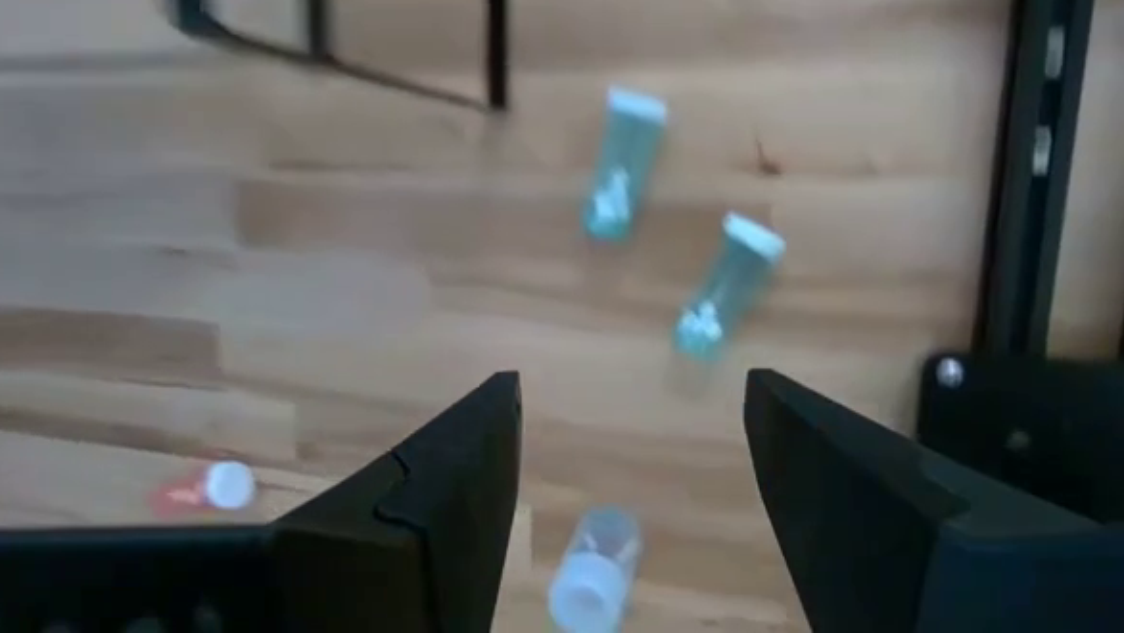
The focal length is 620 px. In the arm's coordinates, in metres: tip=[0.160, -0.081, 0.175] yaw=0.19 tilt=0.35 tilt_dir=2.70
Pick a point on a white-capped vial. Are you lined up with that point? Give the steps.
White-capped vial: at (752, 246)
Where the gripper would land: (723, 265)
Gap right in the picture ≈ 0.012 m
Gap up in the picture ≈ 0.010 m
Picture right, in the arm's axes = (cos(yaw), sin(yaw)) = (cos(0.19), sin(0.19)) = (0.982, 0.189)
Picture up, in the arm's axes = (-sin(yaw), cos(yaw)) = (-0.189, 0.982)
Move = gap right × picture right + gap up × picture up = 0.012 × (0.982, 0.189) + 0.010 × (-0.189, 0.982) = (0.010, 0.012) m
New position = tip + move = (0.160, -0.081) + (0.010, 0.012) = (0.170, -0.069) m
Distance to move = √(0.010² + 0.012²) = 0.016 m
Lined up (within 0.02 m)? 0.016 < 0.02, so yes
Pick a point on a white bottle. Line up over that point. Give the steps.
White bottle: at (607, 539)
Where the gripper would land: (723, 265)
Gap right in the picture ≈ -0.053 m
Gap up in the picture ≈ -0.143 m
Picture right, in the arm's axes = (cos(yaw), sin(yaw)) = (cos(0.19), sin(0.19)) = (0.982, 0.189)
Picture up, in the arm's axes = (-sin(yaw), cos(yaw)) = (-0.189, 0.982)
Move = gap right × picture right + gap up × picture up = -0.053 × (0.982, 0.189) + (-0.143) × (-0.189, 0.982) = (-0.025, -0.150) m
New position = tip + move = (0.160, -0.081) + (-0.025, -0.150) = (0.135, -0.231) m
Distance to move = √((-0.025)² + (-0.150)²) = 0.152 m
Lined up before the move (within 0.02 m)? 0.152 ≥ 0.02, so no
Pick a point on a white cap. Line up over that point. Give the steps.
White cap: at (229, 476)
Where the gripper would land: (723, 265)
Gap right in the picture ≈ -0.277 m
Gap up in the picture ≈ -0.131 m
Picture right, in the arm's axes = (cos(yaw), sin(yaw)) = (cos(0.19), sin(0.19)) = (0.982, 0.189)
Picture up, in the arm's axes = (-sin(yaw), cos(yaw)) = (-0.189, 0.982)
Move = gap right × picture right + gap up × picture up = -0.277 × (0.982, 0.189) + (-0.131) × (-0.189, 0.982) = (-0.247, -0.181) m
New position = tip + move = (0.160, -0.081) + (-0.247, -0.181) = (-0.087, -0.262) m
Distance to move = √((-0.247)² + (-0.181)²) = 0.306 m
Lined up before the move (within 0.02 m)? 0.306 ≥ 0.02, so no
